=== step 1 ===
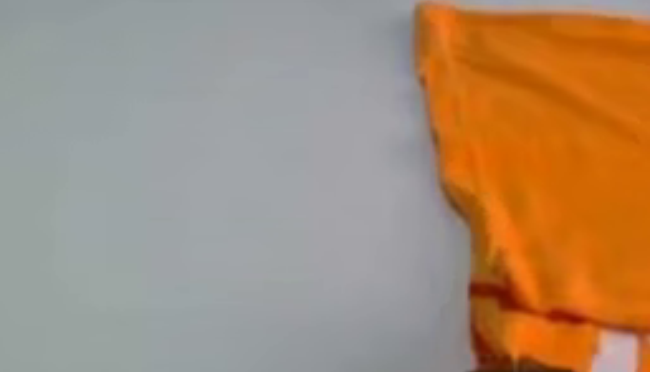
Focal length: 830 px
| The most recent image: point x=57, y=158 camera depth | 37 cm |
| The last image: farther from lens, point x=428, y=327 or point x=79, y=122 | Point x=79, y=122 |
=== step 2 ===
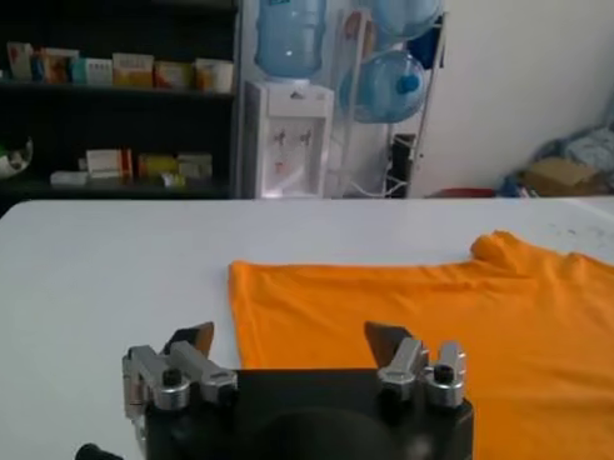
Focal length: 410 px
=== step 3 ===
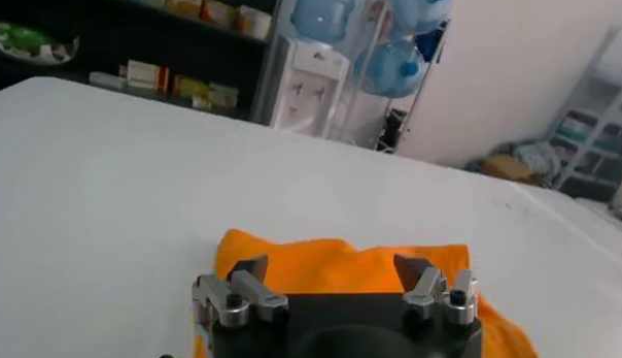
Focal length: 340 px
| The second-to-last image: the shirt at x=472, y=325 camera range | 43 cm |
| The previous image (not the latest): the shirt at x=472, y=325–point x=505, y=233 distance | 23 cm |
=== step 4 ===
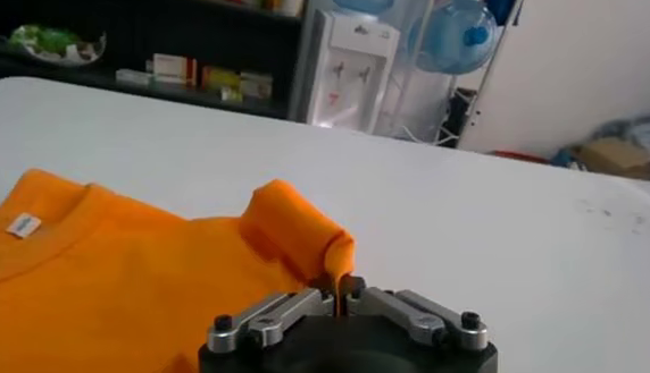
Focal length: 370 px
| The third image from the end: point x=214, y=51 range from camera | 172 cm |
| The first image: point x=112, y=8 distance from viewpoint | 50 cm |
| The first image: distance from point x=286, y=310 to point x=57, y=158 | 14 cm |
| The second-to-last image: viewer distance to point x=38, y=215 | 29 cm |
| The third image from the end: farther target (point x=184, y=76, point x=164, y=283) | Point x=184, y=76 |
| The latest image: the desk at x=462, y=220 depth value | 43 cm |
